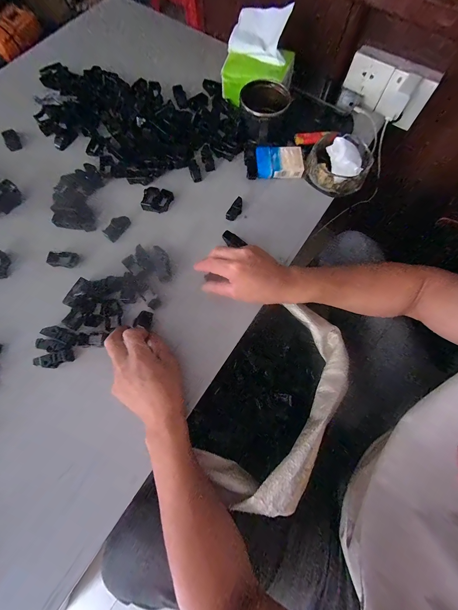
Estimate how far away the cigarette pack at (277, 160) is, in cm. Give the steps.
Opposite edges: (256, 162), (303, 162)
Physical size ≈ 9.3 cm
Size in the image = 303 - 256 = 47 px
Focal length ≈ 250 px
Distance = focal length * physical size / size in the image = 250 * 9.3 / 47 = 49.5 cm
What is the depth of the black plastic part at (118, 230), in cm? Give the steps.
Opposite edges: (128, 217), (108, 239)
Physical size ≈ 5.2 cm
Size in the image = sqrt((128 - 108)^2 + (239 - 217)^2) = 30 px
Distance = focal length * physical size / size in the image = 250 * 5.2 / 30 = 43.3 cm
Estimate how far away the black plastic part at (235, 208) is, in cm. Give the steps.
Opposite edges: (242, 198), (227, 220)
Physical size ≈ 4.9 cm
Size in the image = sqrt((242 - 227)^2 + (220 - 198)^2) = 27 px
Distance = focal length * physical size / size in the image = 250 * 4.9 / 27 = 45.4 cm
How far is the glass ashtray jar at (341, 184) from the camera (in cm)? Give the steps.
Opposite edges: (310, 149), (364, 182)
Physical size ≈ 12.0 cm
Size in the image = sqrt((364 - 310)^2 + (182 - 149)^2) = 63 px
Distance = focal length * physical size / size in the image = 250 * 12.0 / 63 = 47.6 cm
